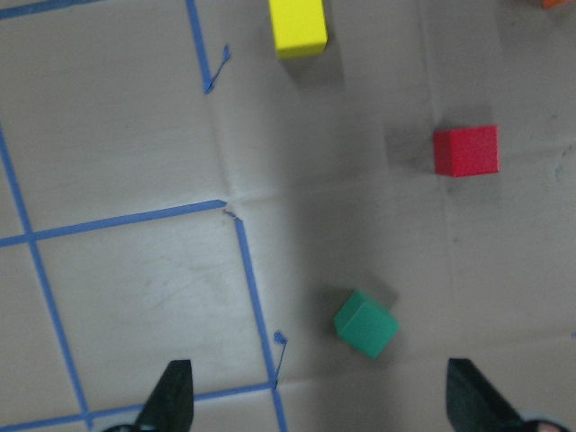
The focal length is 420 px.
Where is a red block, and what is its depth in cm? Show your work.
Position in the image: (464, 152)
Edges: (464, 129), (469, 174)
Size in the image = √((469 - 464)² + (174 - 129)²) = 45 px
Actual size ≈ 4.7 cm
Distance = focal length · actual size / size in the image = 420 · 4.7 / 45 = 43.9 cm
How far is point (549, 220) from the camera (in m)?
0.52
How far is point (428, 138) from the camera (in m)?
0.50
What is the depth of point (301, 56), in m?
0.47
